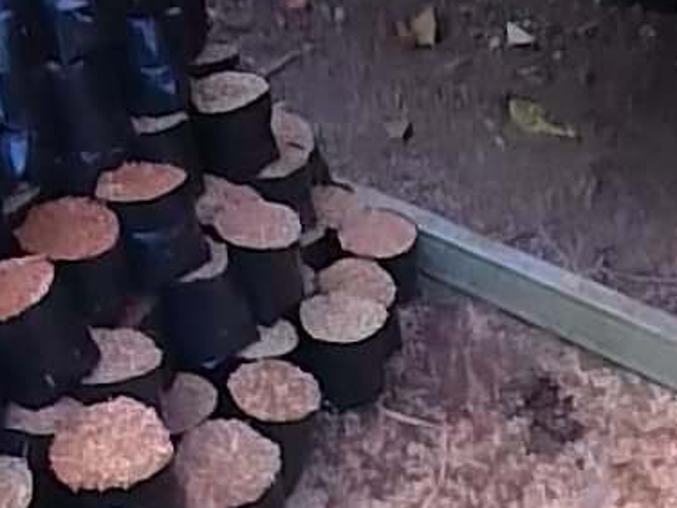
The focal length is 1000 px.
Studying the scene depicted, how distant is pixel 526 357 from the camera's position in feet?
3.982

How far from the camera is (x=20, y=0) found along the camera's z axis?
949 mm

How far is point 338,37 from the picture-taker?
207.3 centimetres

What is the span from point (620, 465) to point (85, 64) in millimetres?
684

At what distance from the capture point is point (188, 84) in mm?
1115

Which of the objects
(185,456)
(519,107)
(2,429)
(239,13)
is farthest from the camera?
(239,13)

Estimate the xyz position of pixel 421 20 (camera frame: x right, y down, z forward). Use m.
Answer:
(0.153, -0.431, 1.857)

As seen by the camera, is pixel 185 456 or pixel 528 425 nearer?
pixel 185 456

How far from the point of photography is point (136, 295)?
37.49 inches

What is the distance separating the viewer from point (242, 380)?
3.296 feet

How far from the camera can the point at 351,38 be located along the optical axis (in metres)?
2.066

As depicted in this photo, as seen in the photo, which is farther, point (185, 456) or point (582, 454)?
point (582, 454)

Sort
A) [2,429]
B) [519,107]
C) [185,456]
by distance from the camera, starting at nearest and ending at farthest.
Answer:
[2,429], [185,456], [519,107]

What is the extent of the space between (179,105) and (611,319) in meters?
0.542

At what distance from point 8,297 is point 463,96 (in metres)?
1.085

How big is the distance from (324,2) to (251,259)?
114.6 centimetres

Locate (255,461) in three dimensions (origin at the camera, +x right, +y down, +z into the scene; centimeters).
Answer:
(-7.6, 18.9, 90.6)

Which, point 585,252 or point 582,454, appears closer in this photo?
point 582,454

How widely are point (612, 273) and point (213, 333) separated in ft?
1.889

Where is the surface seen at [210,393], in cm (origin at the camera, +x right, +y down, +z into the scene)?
(-12.8, 13.9, 99.2)

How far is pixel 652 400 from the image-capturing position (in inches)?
44.77

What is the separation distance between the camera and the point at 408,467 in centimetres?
106.1

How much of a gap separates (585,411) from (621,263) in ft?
0.892
